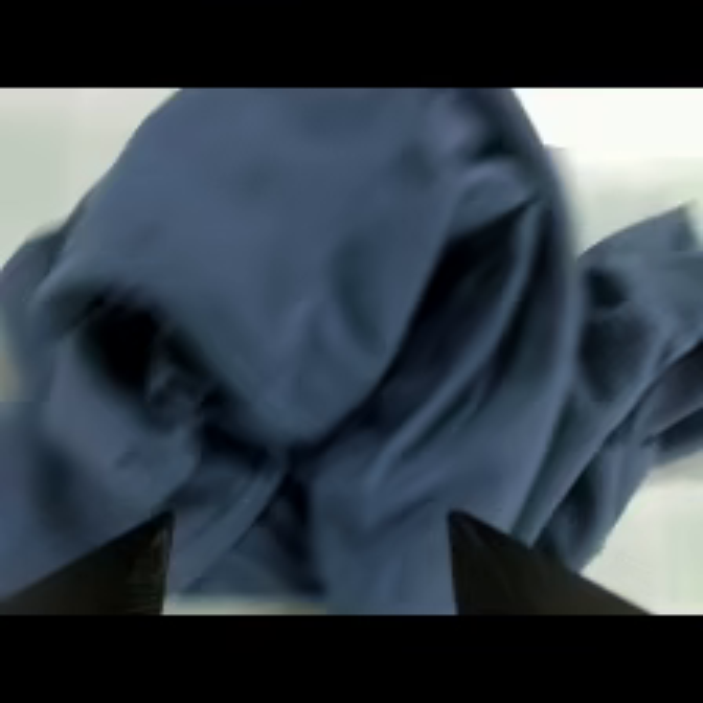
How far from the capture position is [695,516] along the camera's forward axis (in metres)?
0.338

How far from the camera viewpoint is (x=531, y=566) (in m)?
0.155

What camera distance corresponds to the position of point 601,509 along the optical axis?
309 mm

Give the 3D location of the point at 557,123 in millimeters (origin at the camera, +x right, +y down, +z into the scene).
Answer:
(128, -136, 366)

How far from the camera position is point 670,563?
33.2cm

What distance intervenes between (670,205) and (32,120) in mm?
313

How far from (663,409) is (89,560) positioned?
0.255 m

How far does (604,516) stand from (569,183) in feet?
0.546

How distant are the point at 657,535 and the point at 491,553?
0.210 m

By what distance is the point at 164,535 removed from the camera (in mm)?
183

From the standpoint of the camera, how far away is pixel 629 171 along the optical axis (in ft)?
1.206

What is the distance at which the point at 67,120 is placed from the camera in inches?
12.99

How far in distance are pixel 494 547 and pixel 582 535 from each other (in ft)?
0.537

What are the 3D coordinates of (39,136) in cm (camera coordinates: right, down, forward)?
(-12.0, -11.5, 32.7)

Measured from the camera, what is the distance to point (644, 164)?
369mm

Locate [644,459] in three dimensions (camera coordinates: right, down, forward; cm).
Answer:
(15.1, 3.1, 32.0)

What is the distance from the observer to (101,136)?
0.332 metres
